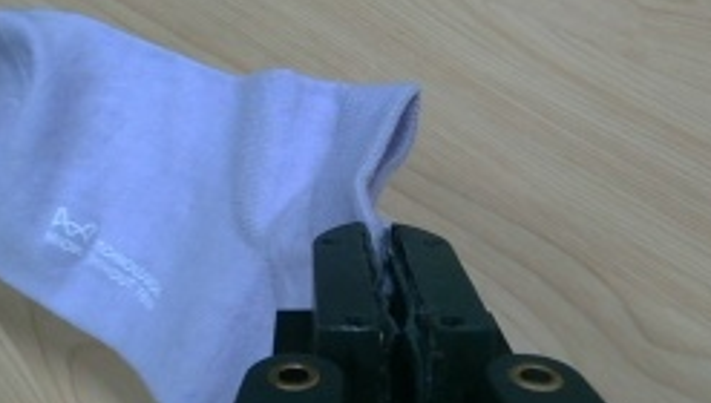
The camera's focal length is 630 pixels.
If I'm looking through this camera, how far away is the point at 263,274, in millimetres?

I'd say 137 mm.

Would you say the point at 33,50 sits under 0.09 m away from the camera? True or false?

false

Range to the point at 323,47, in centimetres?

Close to 29.0 cm.

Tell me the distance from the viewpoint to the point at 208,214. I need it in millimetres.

The camera is 158 mm from the point at 208,214.

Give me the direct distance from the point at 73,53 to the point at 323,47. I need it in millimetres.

Around 132 mm, point to point.

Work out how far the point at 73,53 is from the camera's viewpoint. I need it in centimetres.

It's roughly 17.9 cm from the lens.

